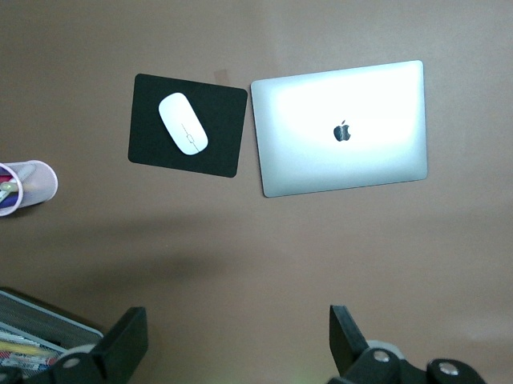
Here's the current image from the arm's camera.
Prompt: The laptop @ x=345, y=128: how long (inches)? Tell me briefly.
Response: In the real world, the longest dimension of the laptop @ x=345, y=128 is about 11.8 in.

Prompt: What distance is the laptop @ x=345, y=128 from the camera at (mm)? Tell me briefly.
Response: Measured from the camera, the laptop @ x=345, y=128 is 557 mm away.

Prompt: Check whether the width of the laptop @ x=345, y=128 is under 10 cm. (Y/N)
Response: N

